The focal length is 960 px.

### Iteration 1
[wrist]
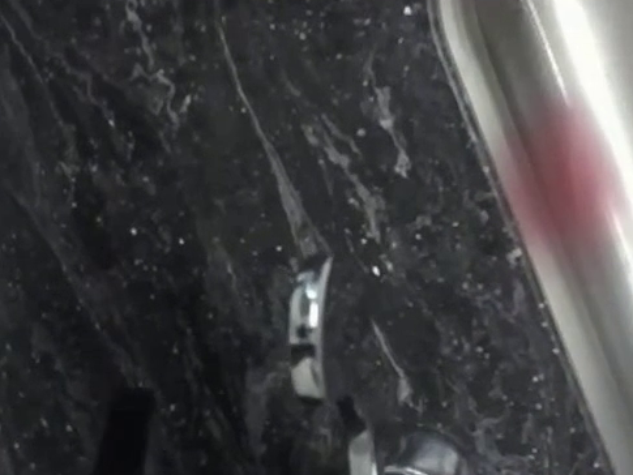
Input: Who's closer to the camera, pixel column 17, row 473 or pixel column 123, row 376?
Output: pixel column 17, row 473
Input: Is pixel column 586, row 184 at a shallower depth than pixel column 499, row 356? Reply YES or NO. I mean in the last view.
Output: NO
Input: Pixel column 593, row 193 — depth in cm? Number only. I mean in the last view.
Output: 36.9

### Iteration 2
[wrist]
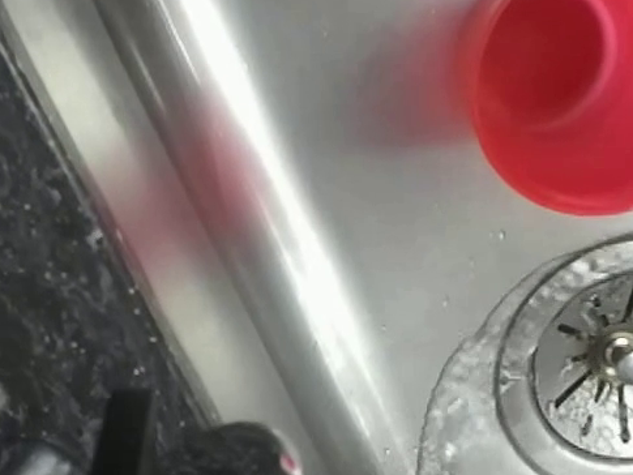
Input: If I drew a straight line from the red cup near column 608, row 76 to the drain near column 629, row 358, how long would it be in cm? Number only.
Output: 12.6
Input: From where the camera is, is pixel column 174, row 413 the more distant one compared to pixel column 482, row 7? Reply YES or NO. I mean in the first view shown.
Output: NO
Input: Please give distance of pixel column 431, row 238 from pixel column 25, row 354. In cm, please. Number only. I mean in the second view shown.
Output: 18.5
